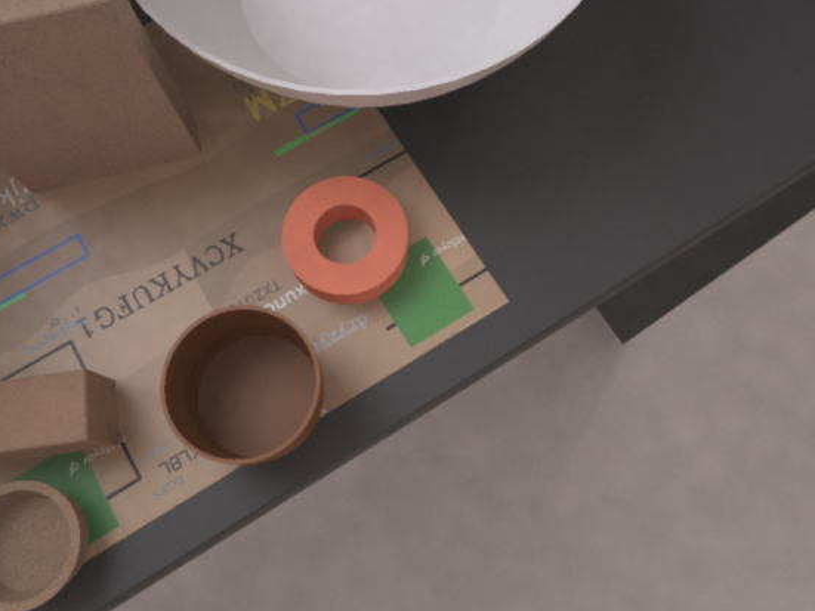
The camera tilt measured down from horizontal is 75 deg.
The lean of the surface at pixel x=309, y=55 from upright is 90 deg.
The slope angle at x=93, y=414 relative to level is 89 deg.
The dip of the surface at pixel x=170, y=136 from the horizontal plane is 90 deg.
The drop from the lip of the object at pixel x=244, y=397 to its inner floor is 0.04 m.
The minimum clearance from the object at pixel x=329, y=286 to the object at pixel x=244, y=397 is 0.02 m.
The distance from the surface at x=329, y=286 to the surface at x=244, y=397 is 0.07 m.
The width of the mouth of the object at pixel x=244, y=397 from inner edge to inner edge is 0.07 m.
